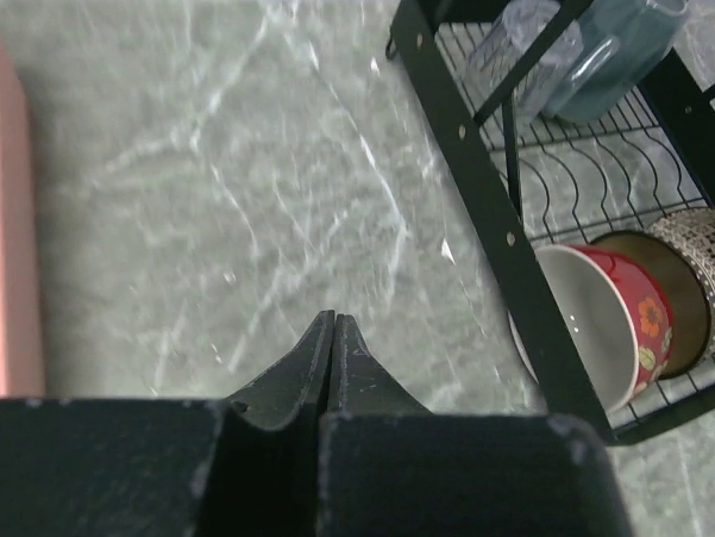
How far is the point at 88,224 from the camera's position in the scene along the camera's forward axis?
0.32 metres

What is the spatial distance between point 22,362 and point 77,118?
19.9cm

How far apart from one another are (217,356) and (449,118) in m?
0.26

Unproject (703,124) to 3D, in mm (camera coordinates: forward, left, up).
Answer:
(459, -345, 143)

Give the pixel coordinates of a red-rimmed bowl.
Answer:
(590, 330)

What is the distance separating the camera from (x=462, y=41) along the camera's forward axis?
475 millimetres

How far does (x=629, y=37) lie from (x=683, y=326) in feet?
0.78

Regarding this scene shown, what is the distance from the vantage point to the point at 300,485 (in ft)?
0.19

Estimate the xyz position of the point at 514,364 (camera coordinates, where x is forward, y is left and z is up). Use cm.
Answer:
(37.0, -12.5, -7.7)

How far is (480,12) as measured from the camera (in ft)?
1.51

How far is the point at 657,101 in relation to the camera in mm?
495

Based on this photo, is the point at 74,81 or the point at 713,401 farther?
the point at 74,81

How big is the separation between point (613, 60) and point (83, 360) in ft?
1.52

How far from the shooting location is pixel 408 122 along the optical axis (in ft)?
1.42

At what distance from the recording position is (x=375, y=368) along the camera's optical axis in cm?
9.8

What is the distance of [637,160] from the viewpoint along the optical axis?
1.533ft

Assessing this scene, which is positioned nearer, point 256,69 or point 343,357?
point 343,357

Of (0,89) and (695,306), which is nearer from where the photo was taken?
(0,89)

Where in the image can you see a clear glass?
[513, 44]
